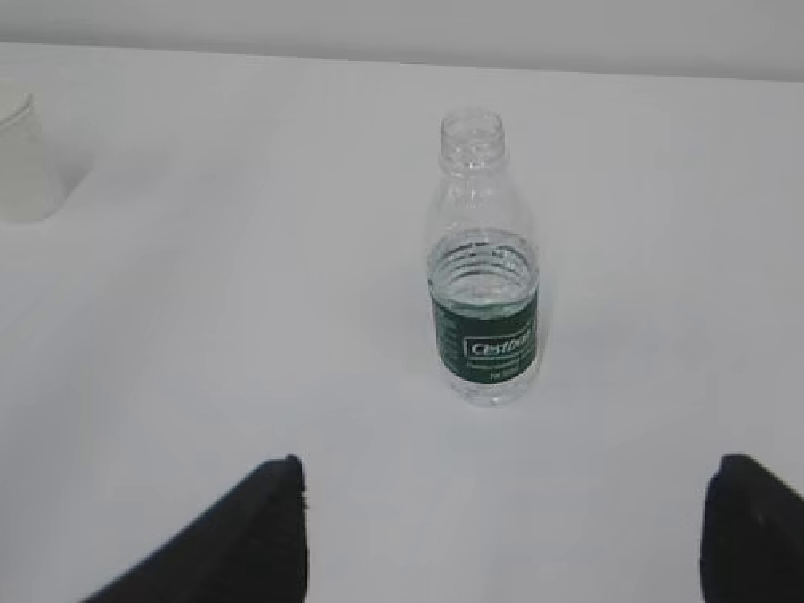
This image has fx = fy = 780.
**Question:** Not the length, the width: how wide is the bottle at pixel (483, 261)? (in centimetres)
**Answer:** 5.7 cm

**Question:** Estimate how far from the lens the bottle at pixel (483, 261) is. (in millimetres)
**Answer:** 390 mm

